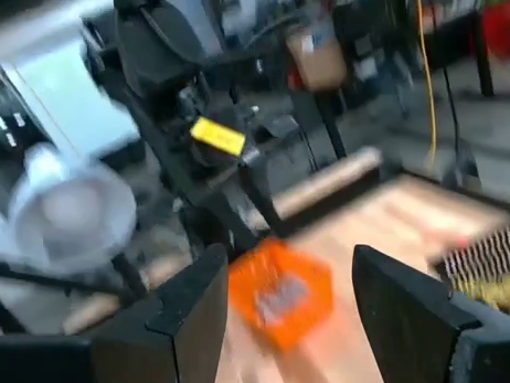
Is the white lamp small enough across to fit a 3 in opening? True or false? false
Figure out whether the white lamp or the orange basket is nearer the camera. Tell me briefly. Closer: the white lamp
